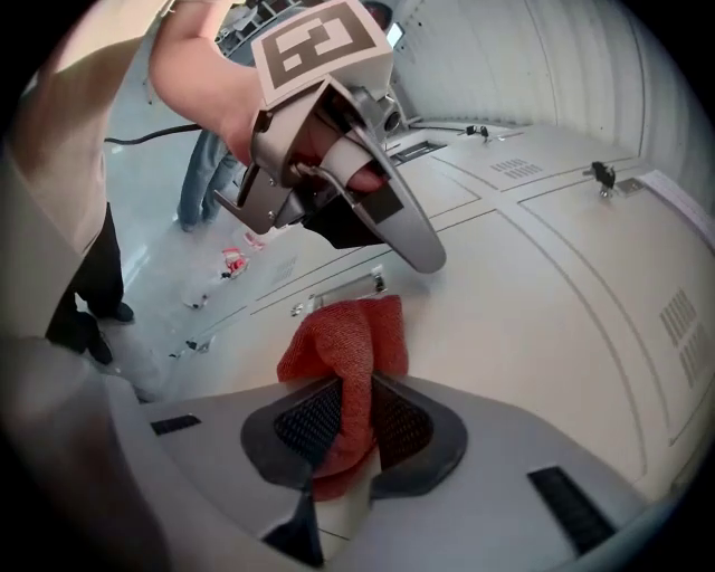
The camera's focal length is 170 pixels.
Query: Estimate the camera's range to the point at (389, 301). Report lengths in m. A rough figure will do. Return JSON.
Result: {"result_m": 0.12}
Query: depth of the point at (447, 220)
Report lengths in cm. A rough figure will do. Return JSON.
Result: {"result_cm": 18}
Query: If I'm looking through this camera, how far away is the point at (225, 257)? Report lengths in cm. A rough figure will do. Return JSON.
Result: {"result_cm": 73}
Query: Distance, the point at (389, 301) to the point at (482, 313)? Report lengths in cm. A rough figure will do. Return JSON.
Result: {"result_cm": 7}
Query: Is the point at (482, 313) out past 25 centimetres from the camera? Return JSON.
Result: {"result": false}
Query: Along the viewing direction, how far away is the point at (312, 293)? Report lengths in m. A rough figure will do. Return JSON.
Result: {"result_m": 0.23}
